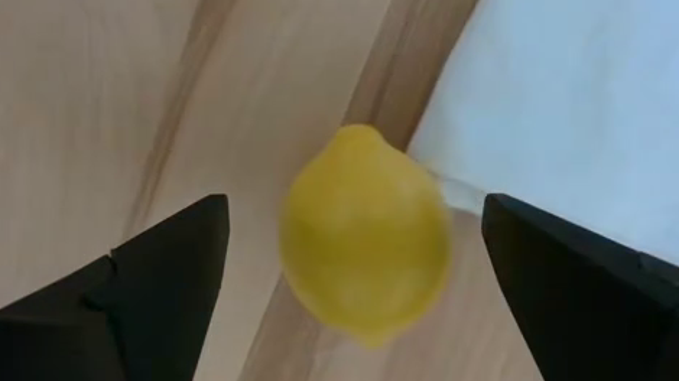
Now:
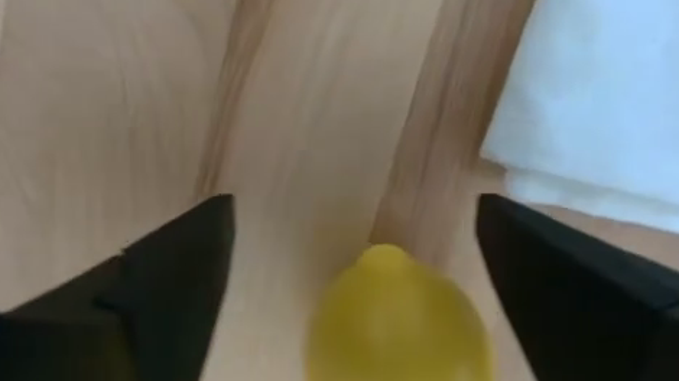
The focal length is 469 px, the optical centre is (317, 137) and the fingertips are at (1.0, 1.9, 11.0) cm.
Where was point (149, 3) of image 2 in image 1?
out of view
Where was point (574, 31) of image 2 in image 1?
[493, 58]
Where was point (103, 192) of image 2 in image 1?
[63, 156]
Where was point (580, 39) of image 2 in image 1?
[498, 65]
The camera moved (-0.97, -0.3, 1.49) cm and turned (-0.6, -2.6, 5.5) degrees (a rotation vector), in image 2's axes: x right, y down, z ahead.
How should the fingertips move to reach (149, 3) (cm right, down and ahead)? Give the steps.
In image 1: out of view, so can't triangulate
Estimated depth ≈ 10.3 cm
Right of the camera = (x − centre x) × depth ÷ focal length = (149 − 317) × 10.3 ÷ 469 = -3.7 cm
Down from the camera = (y − centre y) × depth ÷ focal length = (3 − 137) × 10.3 ÷ 469 = -2.9 cm
Offset = (right, down, depth) − fingertips = (-3.7, -2.9, 10.3) − (1.0, 1.9, 11.0) = (-4.7, -4.8, -0.7) cm
If I closed now, would that point be between the fingertips? no
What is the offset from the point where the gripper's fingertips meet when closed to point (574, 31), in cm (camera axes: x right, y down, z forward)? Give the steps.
In image 1: (493, 58)
Lens distortion: small
Without the rotation = (493, 58) rotated by (0.6, 2.6, -5.5) degrees = (509, 34)
Shift in x = 509 − 574 = -65 px
Pixels from centre = 509 − 317 = 192 px
Depth = (focal length × move right − pixels from centre × move ahead) ÷ shift = (469 × (-0.97) − 192 × 1.49) ÷ (-65) = (-454.93 − 286.08) ÷ (-65) = -741.01 ÷ (-65) = 11.4 cm
Right of the camera = (x − centre x) × depth ÷ focal length = (574 − 317) × 11.4 ÷ 469 = 6.2 cm
Down from the camera = (y − centre y) × depth ÷ focal length = (31 − 137) × 11.4 ÷ 469 = -2.6 cm
Offset = (right, down, depth) − fingertips = (6.2, -2.6, 11.4) − (1.0, 1.9, 11.0) = (5.2, -4.5, 0.4) cm
If I closed now, would that point be between the fingertips? no
